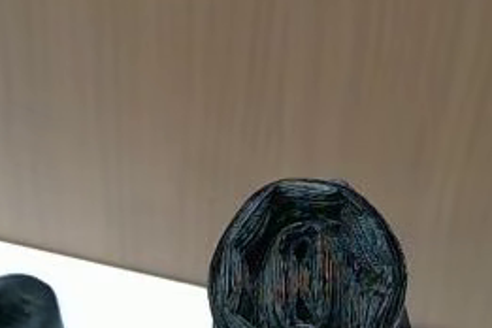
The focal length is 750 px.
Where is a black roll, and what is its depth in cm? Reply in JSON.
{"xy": [308, 270], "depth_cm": 13.4}
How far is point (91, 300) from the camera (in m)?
0.56
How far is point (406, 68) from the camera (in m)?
0.47
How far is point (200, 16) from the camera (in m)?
0.49
